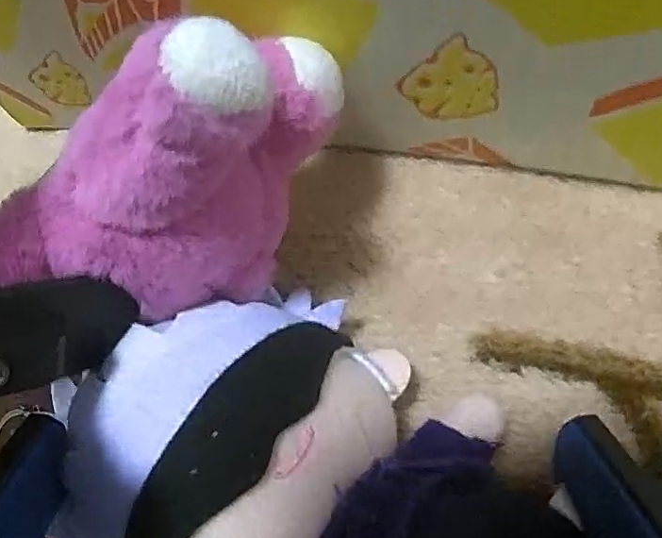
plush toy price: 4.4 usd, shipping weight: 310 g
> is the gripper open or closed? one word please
open
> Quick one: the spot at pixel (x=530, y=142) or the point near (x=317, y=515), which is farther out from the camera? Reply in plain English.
Comparing the spot at pixel (x=530, y=142) and the point near (x=317, y=515), the more distant object is the spot at pixel (x=530, y=142).
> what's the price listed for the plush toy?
4.4 usd
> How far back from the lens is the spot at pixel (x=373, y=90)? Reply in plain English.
The spot at pixel (x=373, y=90) is at a depth of 13.6 cm.
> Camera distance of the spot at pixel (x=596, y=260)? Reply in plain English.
The spot at pixel (x=596, y=260) is at a depth of 13.1 cm.
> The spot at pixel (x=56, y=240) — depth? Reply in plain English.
Judging by eye, the spot at pixel (x=56, y=240) is 9.8 cm from the camera.
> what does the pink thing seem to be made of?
soft plush fabric
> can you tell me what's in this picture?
a fuzzy pink plush toy and a white-haired doll with a black band across its face lie on a beige carpet-like surface between dark gripper fingers, with a patterned box or panel behind them.
